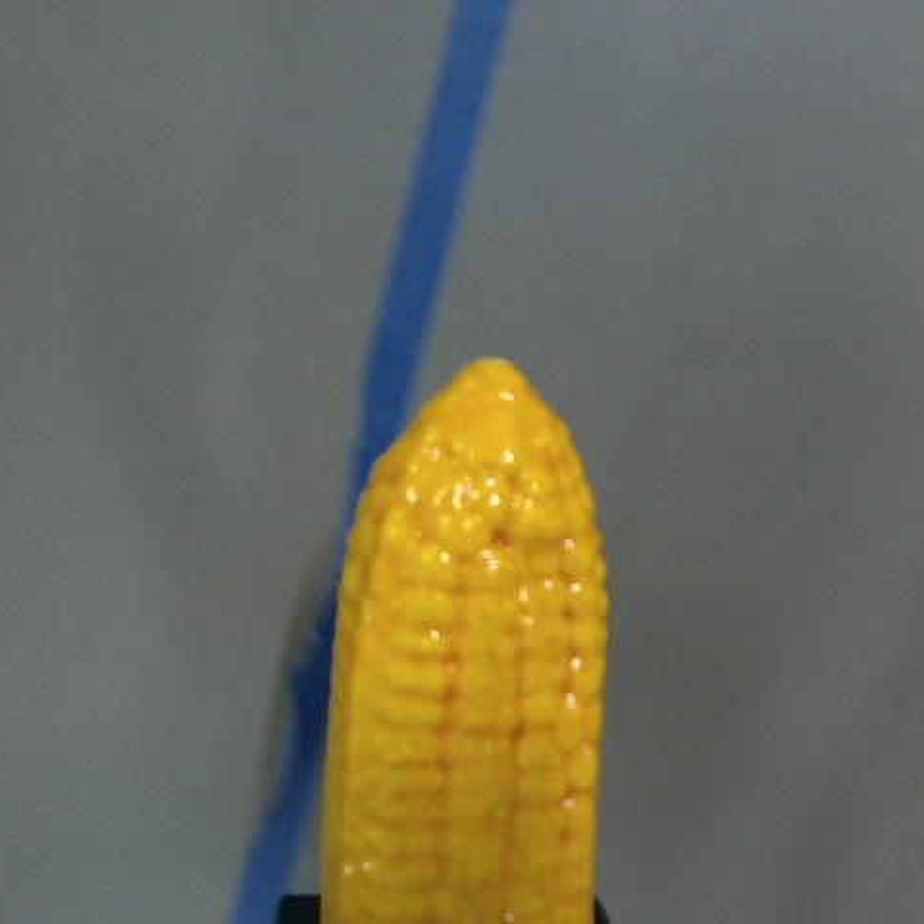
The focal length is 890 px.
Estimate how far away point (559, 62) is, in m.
0.162
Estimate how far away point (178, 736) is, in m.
0.180
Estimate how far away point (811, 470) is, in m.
0.168
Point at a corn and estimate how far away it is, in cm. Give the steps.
Pixel: (472, 597)
Opposite edges: (338, 638), (604, 651)
Apparent span = √((604 − 338)² + (651 − 638)²) = 266 px
Physical span ≈ 3.6 cm
Distance from the camera = focal length × physical span / apparent span = 890 × 3.6 / 266 = 12.0 cm
